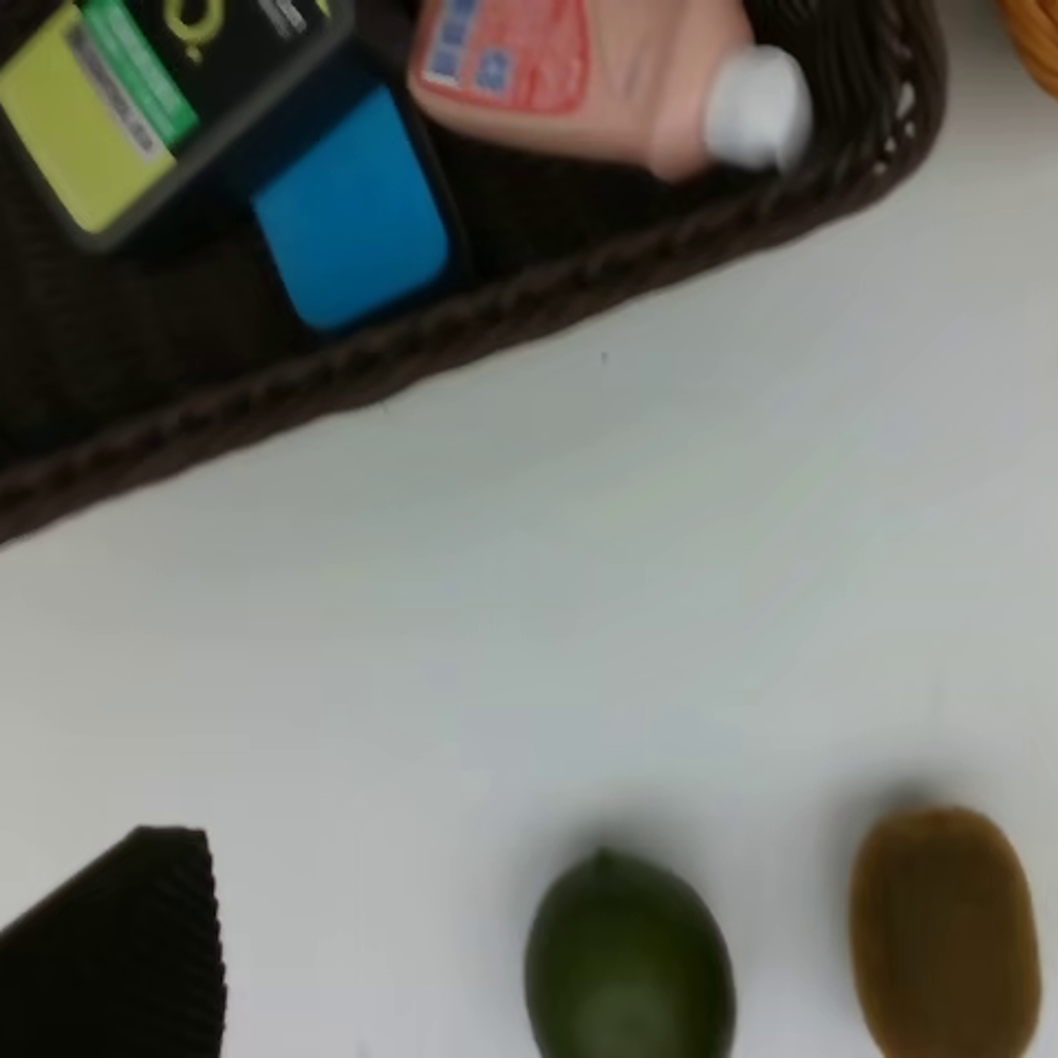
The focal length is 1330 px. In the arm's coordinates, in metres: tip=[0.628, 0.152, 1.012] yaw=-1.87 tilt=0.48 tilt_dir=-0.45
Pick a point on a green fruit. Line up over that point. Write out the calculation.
Green fruit: pixel (629, 979)
Going straight down, the gripper lands at: (554, 703)
Error right in the image: about 0.017 m
Error up in the image: about -0.067 m
Image right, in the arm's axes = (cos(yaw), sin(yaw)) = (cos(-1.87), sin(-1.87)) = (-0.295, -0.956)
Image up, in the arm's axes = (-sin(yaw), cos(yaw)) = (0.956, -0.295)
Move = error right * image right + error up * image up = 0.017 * (-0.295, -0.956) + (-0.067) * (0.956, -0.295) = (-0.069, 0.004) m
New position = tip + move = (0.628, 0.152) + (-0.069, 0.004) = (0.559, 0.156) m
Length of the move = sqrt((-0.069)^2 + 0.004^2) = 0.069 m
Already lined up (within 0.02 m)? 0.069 >= 0.02, so no
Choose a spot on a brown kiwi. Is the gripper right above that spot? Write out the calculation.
Brown kiwi: pixel (942, 904)
Going straight down, the gripper lands at: (554, 703)
Error right in the image: about 0.102 m
Error up in the image: about -0.052 m
Image right, in the arm's axes = (cos(yaw), sin(yaw)) = (cos(-1.87), sin(-1.87)) = (-0.295, -0.956)
Image up, in the arm's axes = (-sin(yaw), cos(yaw)) = (0.956, -0.295)
Move = error right * image right + error up * image up = 0.102 * (-0.295, -0.956) + (-0.052) * (0.956, -0.295) = (-0.080, -0.082) m
New position = tip + move = (0.628, 0.152) + (-0.080, -0.082) = (0.548, 0.070) m
Length of the move = sqrt((-0.080)^2 + (-0.082)^2) = 0.115 m
Lined up (within 0.02 m)? 0.115 >= 0.02, so no
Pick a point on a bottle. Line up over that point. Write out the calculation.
Bottle: pixel (662, 87)
Going straight down, the gripper lands at: (554, 703)
Error right in the image: about 0.022 m
Error up in the image: about 0.145 m
Image right, in the arm's axes = (cos(yaw), sin(yaw)) = (cos(-1.87), sin(-1.87)) = (-0.295, -0.956)
Image up, in the arm's axes = (-sin(yaw), cos(yaw)) = (0.956, -0.295)
Move = error right * image right + error up * image up = 0.022 * (-0.295, -0.956) + 0.145 * (0.956, -0.295) = (0.132, -0.064) m
New position = tip + move = (0.628, 0.152) + (0.132, -0.064) = (0.760, 0.088) m
Length of the move = sqrt(0.132^2 + (-0.064)^2) = 0.147 m
Already lined up (within 0.02 m)? 0.147 >= 0.02, so no
